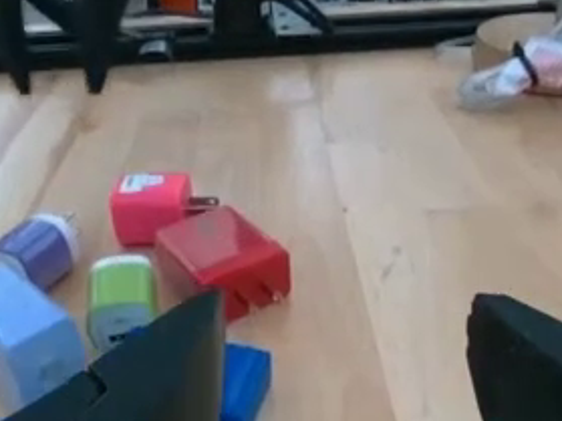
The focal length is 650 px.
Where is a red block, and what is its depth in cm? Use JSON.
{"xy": [218, 252], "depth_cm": 30.7}
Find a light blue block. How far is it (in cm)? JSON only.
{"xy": [25, 337], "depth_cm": 23.4}
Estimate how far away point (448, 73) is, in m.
0.582
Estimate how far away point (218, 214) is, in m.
0.335
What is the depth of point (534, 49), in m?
0.488
